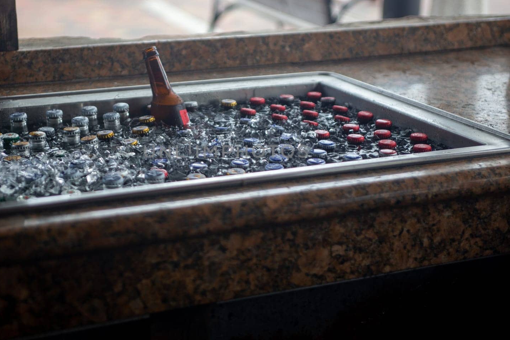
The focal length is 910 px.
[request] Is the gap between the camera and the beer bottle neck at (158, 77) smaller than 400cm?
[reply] Yes
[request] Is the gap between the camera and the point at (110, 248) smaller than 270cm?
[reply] Yes
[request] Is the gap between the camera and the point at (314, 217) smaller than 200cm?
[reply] Yes
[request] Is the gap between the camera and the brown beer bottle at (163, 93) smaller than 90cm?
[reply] No
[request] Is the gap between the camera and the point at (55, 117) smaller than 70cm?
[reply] No
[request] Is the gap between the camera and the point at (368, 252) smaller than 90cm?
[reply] No
